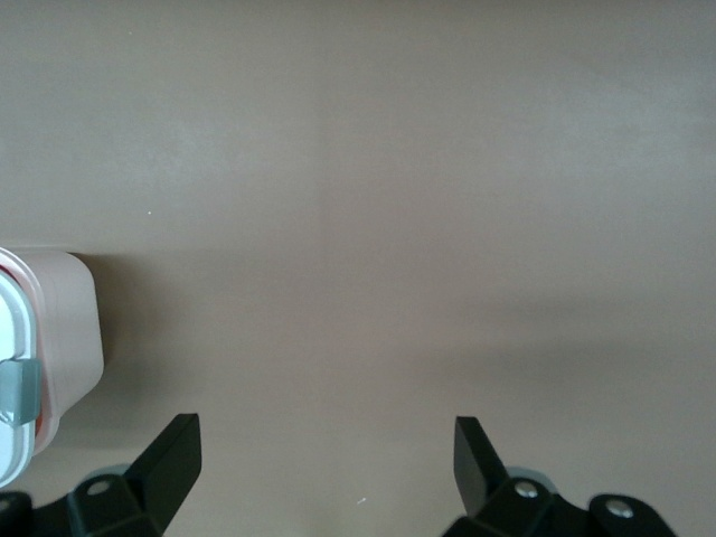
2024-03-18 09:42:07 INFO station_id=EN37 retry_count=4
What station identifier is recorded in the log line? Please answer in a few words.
Station identifier EN37
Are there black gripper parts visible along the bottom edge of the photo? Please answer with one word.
Yes
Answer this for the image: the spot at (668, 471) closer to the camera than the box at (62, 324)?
nope
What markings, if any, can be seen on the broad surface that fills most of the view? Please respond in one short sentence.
The surface is mostly plain, with a few tiny white specks.
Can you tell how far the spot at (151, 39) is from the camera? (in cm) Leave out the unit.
52.9
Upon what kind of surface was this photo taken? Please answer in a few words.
A plain, greyish-beige surface
